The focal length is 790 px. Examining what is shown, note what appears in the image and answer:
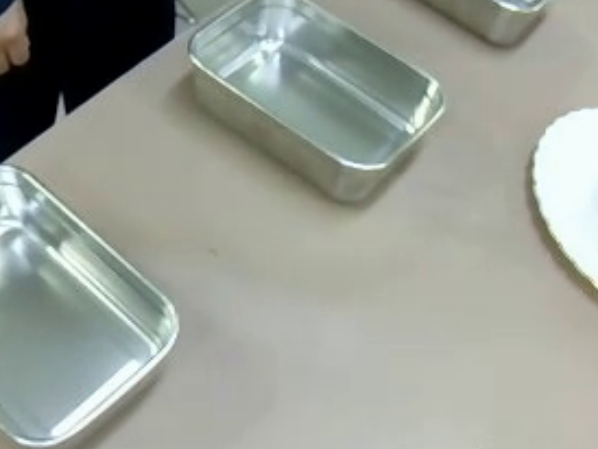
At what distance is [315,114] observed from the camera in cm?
64.4

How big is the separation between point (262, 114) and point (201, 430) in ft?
0.768

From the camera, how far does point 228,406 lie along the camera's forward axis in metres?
0.493

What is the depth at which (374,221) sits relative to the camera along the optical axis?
1.969ft

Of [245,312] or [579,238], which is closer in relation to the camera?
[245,312]

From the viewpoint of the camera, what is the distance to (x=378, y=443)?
497 millimetres

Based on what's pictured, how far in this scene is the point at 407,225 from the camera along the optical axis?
602 millimetres

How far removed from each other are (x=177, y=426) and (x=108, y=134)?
0.242 meters

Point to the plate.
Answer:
[572,181]

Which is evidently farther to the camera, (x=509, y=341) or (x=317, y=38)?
(x=317, y=38)

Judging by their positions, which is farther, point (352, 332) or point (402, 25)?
point (402, 25)

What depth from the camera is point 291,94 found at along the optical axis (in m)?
0.651

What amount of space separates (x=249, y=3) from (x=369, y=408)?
338 millimetres

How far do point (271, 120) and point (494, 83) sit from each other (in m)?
0.254

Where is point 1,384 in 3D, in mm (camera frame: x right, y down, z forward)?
(-186, 100, 466)

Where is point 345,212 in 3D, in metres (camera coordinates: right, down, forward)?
(0.036, -0.009, 0.599)

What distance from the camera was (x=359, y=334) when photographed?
0.541 meters

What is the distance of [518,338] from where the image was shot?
1.848 feet
